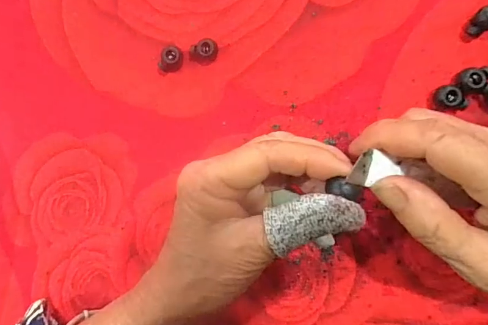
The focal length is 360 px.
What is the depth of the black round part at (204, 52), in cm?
25.3
